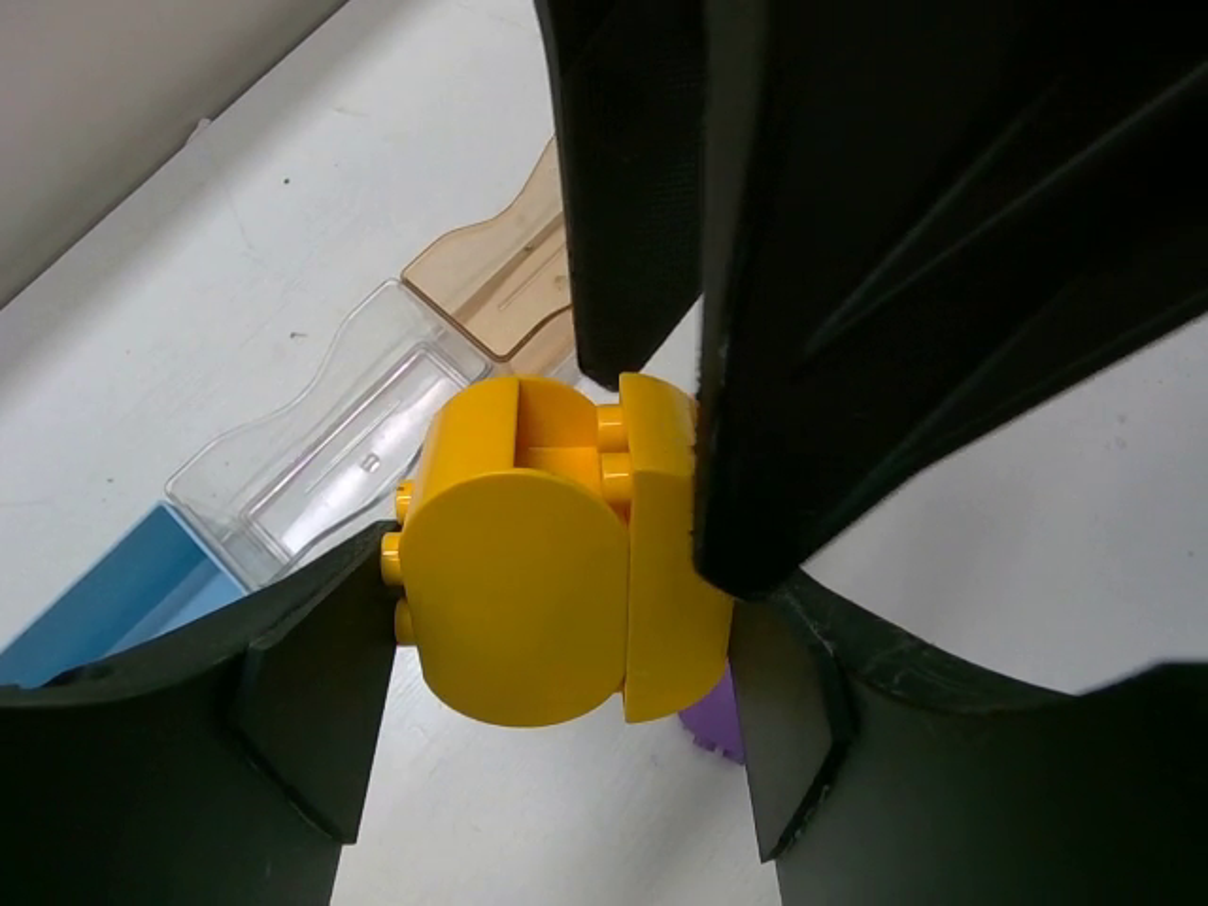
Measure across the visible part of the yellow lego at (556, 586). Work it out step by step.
Real span ≈ 6.6 cm
Endpoints: (545, 378), (564, 721)
Span in the image = √((564 − 545)² + (721 − 378)²) = 344 px
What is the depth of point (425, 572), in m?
0.123
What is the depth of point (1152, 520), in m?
0.407
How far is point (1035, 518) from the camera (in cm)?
41.0
